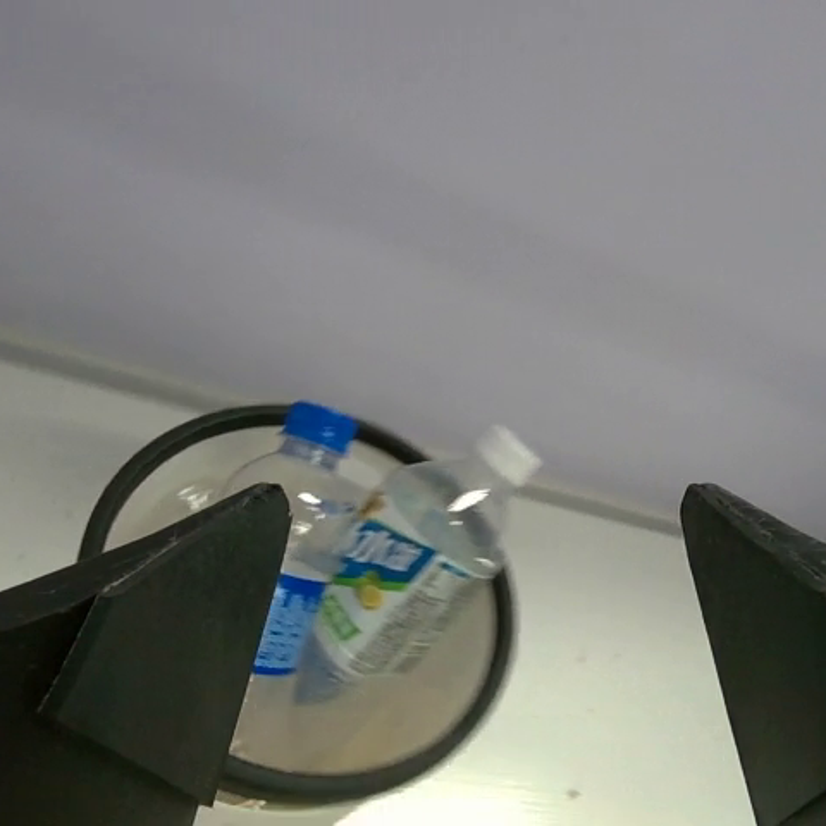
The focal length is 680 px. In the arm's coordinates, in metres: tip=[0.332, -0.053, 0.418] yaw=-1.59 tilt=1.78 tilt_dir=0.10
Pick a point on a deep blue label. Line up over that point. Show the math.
Deep blue label: at (295, 603)
Going straight down, the gripper lands at: (277, 788)
Offset right in the picture ≈ -0.013 m, after correcting for the viewing angle (in raw pixels, the point is right of the landing spot)
Offset up in the picture ≈ 0.082 m
Picture right, in the arm's axes = (cos(yaw), sin(yaw)) = (cos(-1.59), sin(-1.59)) = (-0.019, -1.000)
Picture up, in the arm's axes = (-sin(yaw), cos(yaw)) = (1.000, -0.019)
Move = offset right × picture right + offset up × picture up = -0.013 × (-0.019, -1.000) + 0.082 × (1.000, -0.019) = (0.082, 0.011) m
Target = tip + move = (0.332, -0.053) + (0.082, 0.011) = (0.414, -0.042) m
Length of the move = √(0.082² + 0.011²) = 0.083 m
Lined up to begin with (within 0.02 m)? 0.083 ≥ 0.02, so no
